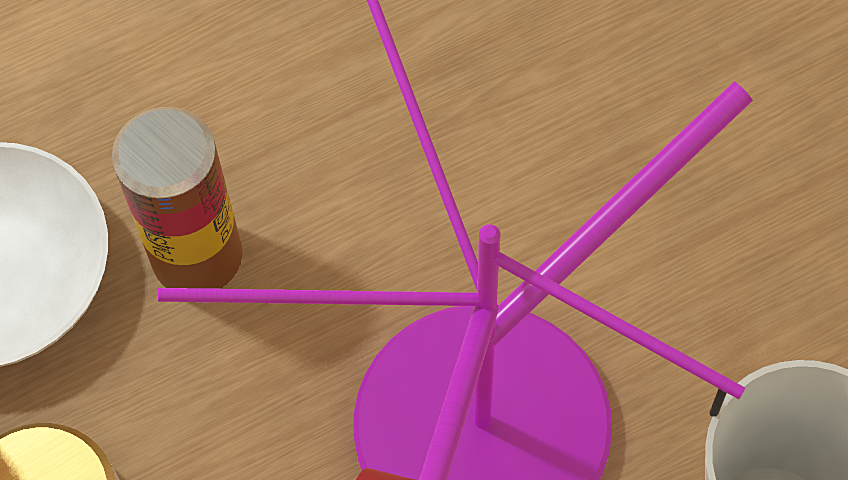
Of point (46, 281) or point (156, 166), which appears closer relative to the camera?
point (156, 166)

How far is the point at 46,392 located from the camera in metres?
0.972

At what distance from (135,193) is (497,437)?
0.236 metres

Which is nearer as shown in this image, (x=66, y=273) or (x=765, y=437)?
(x=765, y=437)

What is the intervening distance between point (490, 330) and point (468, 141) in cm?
26.7

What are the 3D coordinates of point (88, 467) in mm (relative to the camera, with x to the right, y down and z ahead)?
(-178, 120, 916)

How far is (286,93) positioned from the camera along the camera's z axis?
1053 mm

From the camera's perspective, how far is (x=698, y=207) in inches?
39.96

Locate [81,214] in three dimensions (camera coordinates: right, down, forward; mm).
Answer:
(-198, -15, 998)

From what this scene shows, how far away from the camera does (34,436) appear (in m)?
0.924

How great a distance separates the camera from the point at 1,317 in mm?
988

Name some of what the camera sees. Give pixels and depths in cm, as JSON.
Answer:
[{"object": "can", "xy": [178, 198], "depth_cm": 88.2}]

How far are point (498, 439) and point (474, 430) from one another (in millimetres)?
14

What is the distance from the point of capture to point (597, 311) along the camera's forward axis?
73.5 centimetres

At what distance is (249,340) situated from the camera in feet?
3.227

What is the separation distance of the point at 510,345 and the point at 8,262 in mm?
295

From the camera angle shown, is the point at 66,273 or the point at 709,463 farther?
the point at 66,273

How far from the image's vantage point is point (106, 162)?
1.035 meters
